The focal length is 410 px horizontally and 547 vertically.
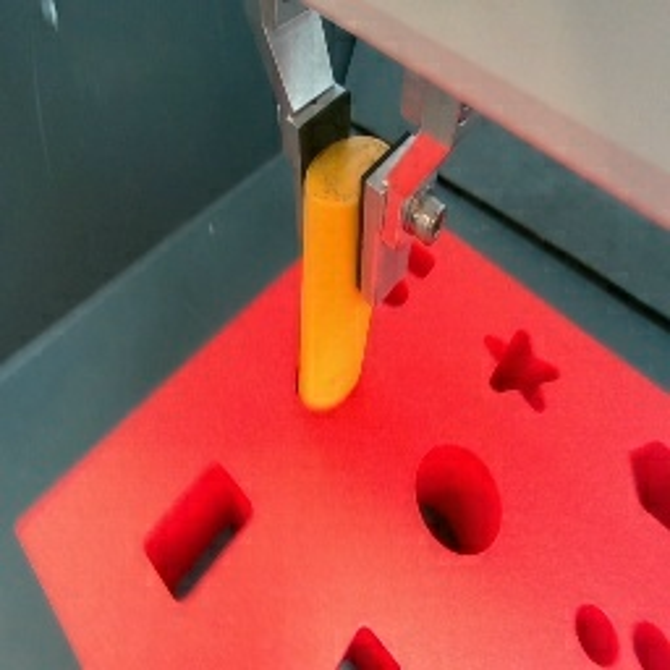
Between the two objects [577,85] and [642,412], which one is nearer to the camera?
[577,85]

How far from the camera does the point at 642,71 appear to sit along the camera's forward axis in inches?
2.21

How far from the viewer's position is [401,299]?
217 millimetres

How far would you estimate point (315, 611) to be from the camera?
13.7 cm

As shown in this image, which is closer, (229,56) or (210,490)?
(210,490)

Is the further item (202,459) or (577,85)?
(202,459)

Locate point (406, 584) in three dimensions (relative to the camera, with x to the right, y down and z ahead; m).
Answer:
(0.028, 0.066, 0.144)

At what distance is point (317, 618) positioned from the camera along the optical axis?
136mm

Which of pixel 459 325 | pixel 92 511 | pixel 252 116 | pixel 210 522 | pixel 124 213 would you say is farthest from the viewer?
pixel 252 116

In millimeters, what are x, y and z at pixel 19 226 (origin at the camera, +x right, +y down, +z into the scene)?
(-166, -44, 218)

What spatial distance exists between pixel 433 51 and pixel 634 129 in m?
0.03

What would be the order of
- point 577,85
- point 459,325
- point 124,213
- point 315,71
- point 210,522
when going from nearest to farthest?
point 577,85
point 315,71
point 210,522
point 459,325
point 124,213

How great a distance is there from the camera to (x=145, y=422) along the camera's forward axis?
0.543 feet

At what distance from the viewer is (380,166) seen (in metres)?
0.12

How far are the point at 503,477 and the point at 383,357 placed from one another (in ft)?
0.21

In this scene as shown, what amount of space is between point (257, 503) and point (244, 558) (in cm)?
1.6

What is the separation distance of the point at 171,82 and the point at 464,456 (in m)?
0.24

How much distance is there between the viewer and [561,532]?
0.520 feet

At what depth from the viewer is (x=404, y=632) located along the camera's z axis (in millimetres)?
136

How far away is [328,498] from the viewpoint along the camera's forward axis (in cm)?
15.6

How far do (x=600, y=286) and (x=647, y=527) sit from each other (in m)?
0.18

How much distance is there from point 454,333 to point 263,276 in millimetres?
136

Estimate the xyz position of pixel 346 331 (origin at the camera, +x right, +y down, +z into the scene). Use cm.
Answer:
(0.7, -0.1, 15.3)
